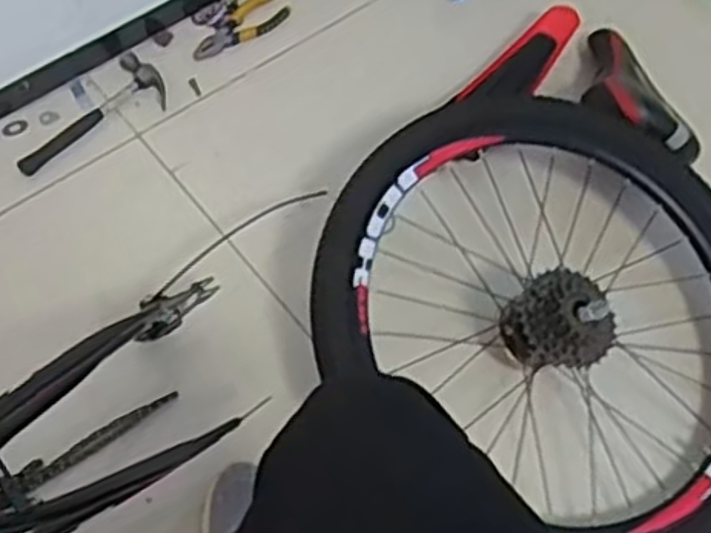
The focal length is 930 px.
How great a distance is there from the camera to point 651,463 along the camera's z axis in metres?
1.067

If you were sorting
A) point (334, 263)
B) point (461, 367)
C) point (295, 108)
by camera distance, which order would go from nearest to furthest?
point (334, 263) < point (461, 367) < point (295, 108)

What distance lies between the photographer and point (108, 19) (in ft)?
3.824

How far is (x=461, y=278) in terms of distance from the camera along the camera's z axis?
3.504 ft

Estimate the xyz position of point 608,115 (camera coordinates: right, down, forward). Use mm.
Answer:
(283, -174, 1140)

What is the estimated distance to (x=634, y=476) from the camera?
1057 mm

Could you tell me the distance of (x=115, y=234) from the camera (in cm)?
110.6

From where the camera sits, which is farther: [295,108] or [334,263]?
[295,108]

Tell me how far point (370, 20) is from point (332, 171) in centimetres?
26.3

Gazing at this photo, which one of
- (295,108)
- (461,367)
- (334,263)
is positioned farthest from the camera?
(295,108)

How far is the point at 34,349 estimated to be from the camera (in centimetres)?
103.6

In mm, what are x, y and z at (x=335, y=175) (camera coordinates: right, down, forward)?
(-28, -113, 1173)

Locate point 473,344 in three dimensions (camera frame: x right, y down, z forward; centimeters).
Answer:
(12.5, 8.6, 108.2)

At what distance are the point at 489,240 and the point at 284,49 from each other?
40.9 cm

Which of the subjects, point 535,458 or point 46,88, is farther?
point 46,88

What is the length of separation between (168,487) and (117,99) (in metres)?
0.506

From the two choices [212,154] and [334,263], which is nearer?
[334,263]

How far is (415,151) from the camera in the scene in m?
1.065

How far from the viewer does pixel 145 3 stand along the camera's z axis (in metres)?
1.189

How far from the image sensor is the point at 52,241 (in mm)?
1083

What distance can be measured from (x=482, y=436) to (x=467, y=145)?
318 millimetres

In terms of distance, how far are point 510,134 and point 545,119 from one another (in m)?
0.046

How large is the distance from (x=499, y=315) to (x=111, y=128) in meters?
0.524
